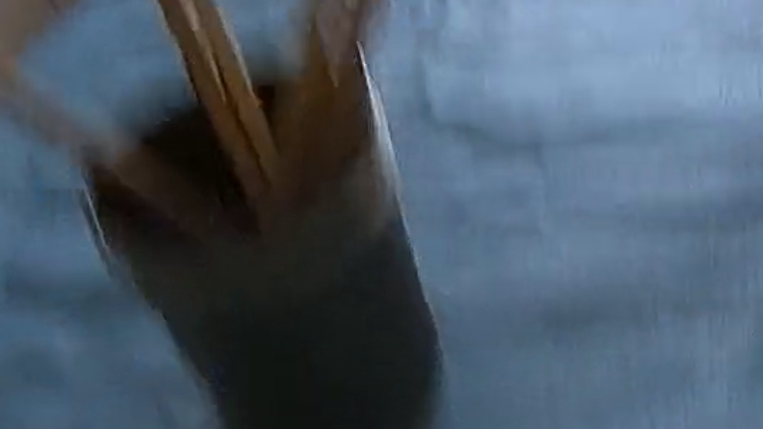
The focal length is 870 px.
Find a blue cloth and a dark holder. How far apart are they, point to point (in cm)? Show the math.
Blue cloth: pixel (749, 239), depth ~ 29.4 cm
Dark holder: pixel (307, 328), depth ~ 21.3 cm
Gap in the image plane ~ 13.6 cm
Depth gap = 29.4 - 21.3 = 8.1 cm
Straight-line distance = sqrt(gap in the image plane**2 + depth gap**2) = sqrt(13.6**2 + 8.1**2) = 15.8 cm
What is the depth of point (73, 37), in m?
0.53
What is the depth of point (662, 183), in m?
0.32
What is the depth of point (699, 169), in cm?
32.2
